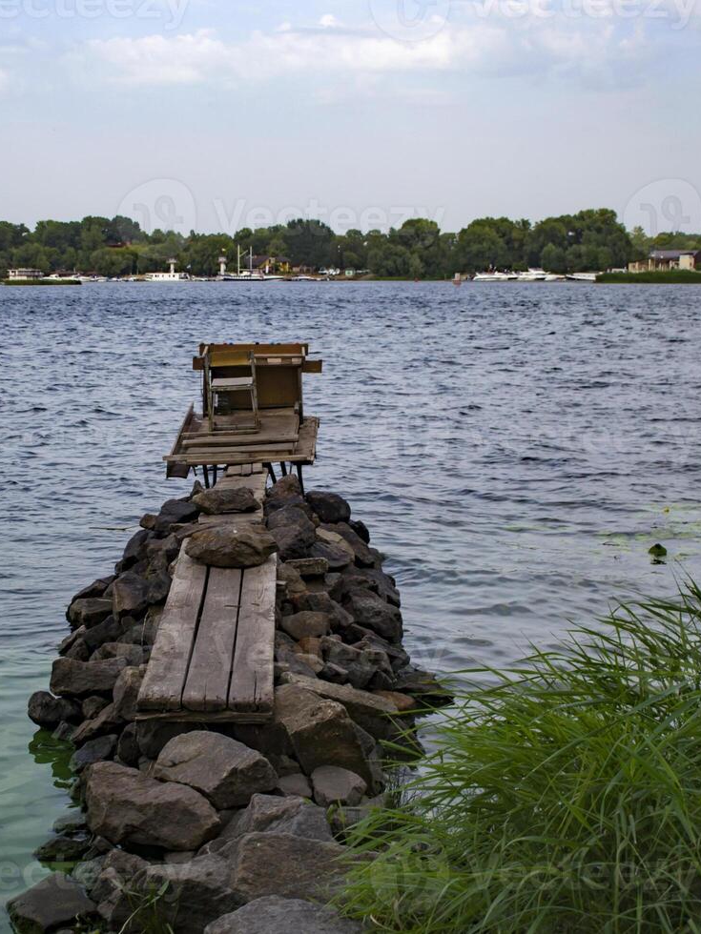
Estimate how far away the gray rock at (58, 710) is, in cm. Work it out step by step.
Opposite edges: (28, 700), (82, 720)
Real span ≈ 41.2 cm
Span in the image = √((82 - 28)² + (720 - 700)²) = 58 px
Focal length ≈ 1230 px
Depth = focal length · real span / span in the image = 1230 · 41.2 / 58 = 873.7 cm
